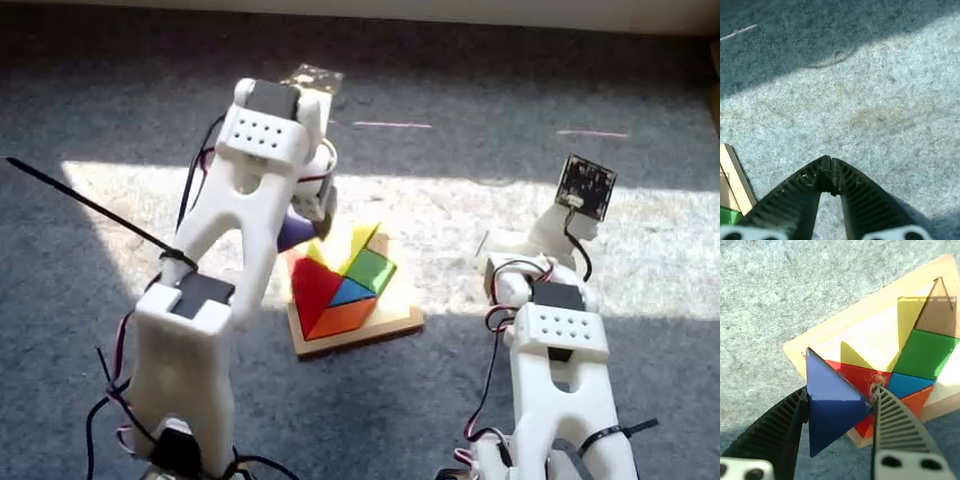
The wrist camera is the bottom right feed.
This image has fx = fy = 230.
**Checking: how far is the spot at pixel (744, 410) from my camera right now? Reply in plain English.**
About 19.6 centimeters from the camera.

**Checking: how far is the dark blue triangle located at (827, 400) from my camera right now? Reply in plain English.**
About 11.8 centimeters from the camera.

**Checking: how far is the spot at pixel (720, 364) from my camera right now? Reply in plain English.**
About 17.4 centimeters from the camera.

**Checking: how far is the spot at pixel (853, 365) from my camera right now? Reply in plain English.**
About 16.7 centimeters from the camera.

